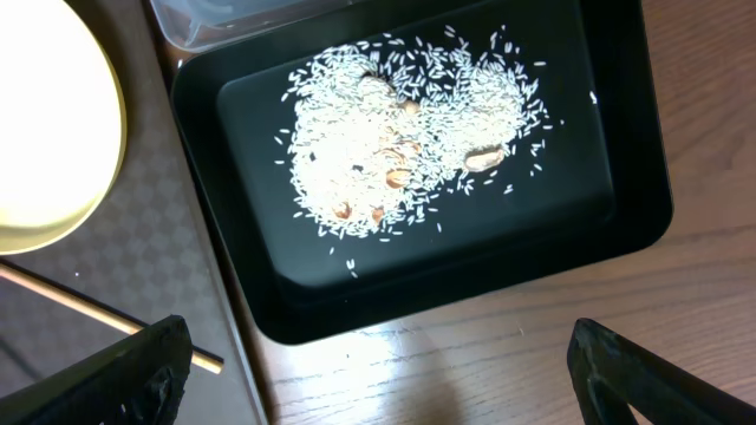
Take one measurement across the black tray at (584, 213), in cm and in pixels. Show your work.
Actual size ~ 27.6 cm
Opposite edges: (205, 208), (651, 84)
Apparent size = sqrt((651 - 205)**2 + (208 - 84)**2) = 463 px
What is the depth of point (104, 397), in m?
0.068
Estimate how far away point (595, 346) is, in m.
0.084
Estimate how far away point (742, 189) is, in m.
0.271
